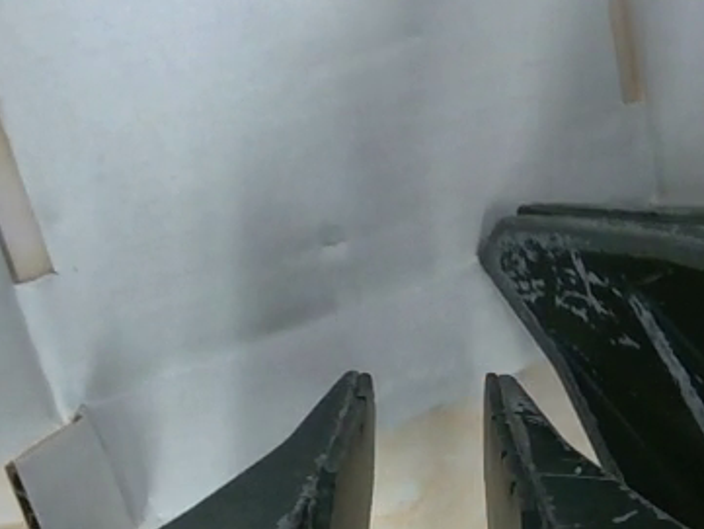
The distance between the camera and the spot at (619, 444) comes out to 5.6in.
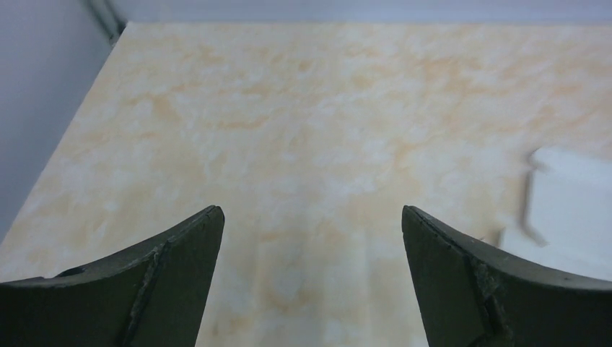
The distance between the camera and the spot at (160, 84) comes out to 14.8in.
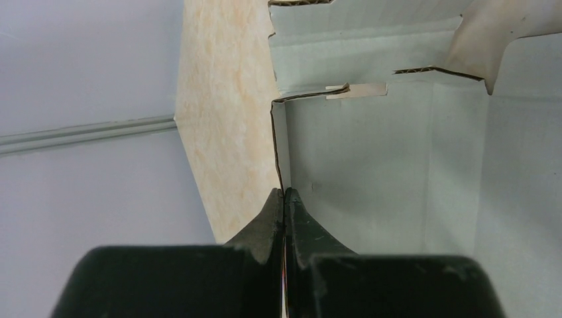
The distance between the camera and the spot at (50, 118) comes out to 22.3in.
